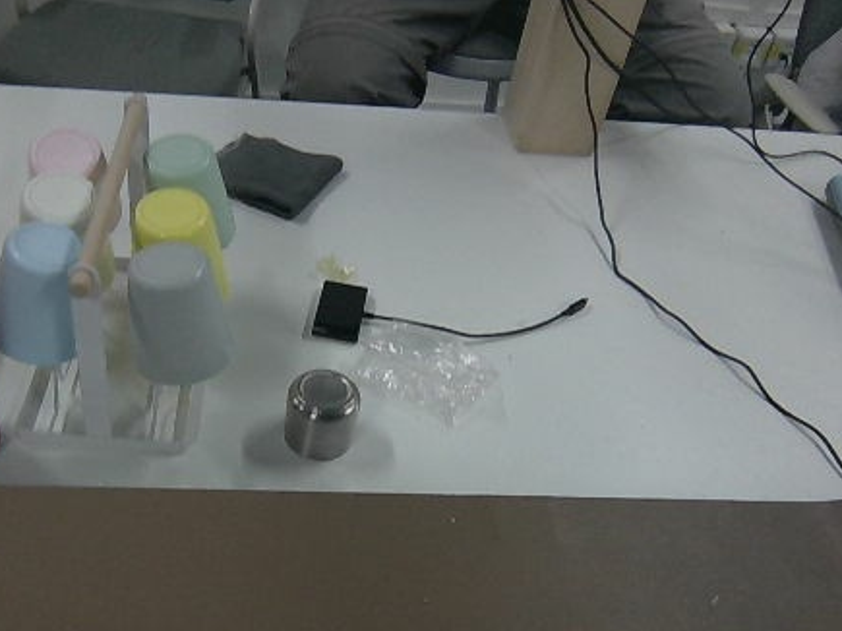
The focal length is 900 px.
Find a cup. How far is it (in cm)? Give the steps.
Pixel: (180, 159)
Endpoints: (153, 141), (231, 208)
Span in the image = sqrt((231 - 153)**2 + (208 - 141)**2) = 103 px
Actual span ~ 8.3 cm
Distance = focal length * actual span / span in the image = 900 * 8.3 / 103 = 72.5 cm
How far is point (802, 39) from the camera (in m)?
1.613
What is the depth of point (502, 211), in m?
0.985
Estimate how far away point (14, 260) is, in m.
0.607
